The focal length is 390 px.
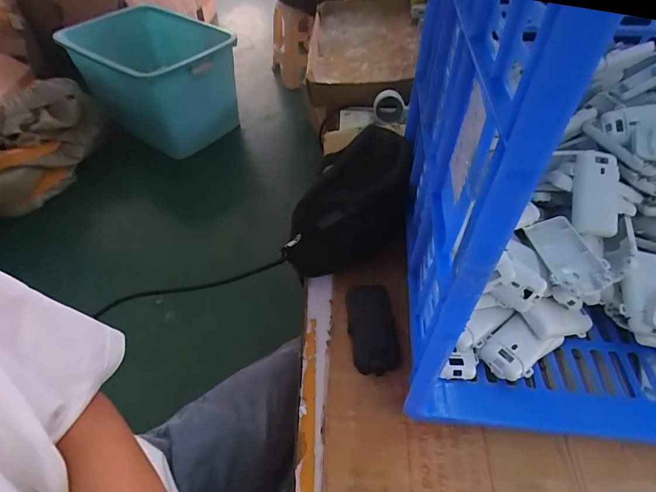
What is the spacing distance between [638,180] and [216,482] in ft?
1.956

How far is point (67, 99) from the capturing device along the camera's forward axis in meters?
1.519

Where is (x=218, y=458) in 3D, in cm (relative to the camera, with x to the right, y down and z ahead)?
(-13.2, 25.7, 46.7)

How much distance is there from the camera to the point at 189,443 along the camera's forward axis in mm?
472

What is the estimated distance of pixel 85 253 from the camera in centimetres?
158.8

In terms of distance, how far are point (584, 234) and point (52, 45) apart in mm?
2447

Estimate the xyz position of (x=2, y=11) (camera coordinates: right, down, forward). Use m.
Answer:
(-1.511, -1.088, 1.792)

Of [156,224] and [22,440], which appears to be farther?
[156,224]

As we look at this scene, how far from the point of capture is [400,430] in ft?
1.282

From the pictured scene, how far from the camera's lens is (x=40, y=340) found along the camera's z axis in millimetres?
280

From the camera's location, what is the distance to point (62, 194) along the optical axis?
5.056 feet

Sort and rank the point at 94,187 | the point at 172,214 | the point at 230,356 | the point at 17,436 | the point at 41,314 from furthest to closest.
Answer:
the point at 172,214, the point at 94,187, the point at 230,356, the point at 41,314, the point at 17,436

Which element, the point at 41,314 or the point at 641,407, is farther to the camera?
the point at 641,407

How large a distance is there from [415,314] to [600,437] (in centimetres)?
20.5

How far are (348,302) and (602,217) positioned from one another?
297 millimetres

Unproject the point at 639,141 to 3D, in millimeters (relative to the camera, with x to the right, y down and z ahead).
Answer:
(349, -117, 433)

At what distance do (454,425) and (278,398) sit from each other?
10.26 inches

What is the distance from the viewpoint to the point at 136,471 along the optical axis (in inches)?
10.93

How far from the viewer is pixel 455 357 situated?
396 mm

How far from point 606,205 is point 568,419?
0.227 meters

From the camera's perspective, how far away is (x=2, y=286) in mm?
260

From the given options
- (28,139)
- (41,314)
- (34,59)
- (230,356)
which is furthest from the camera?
(34,59)

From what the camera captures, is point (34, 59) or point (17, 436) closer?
point (17, 436)
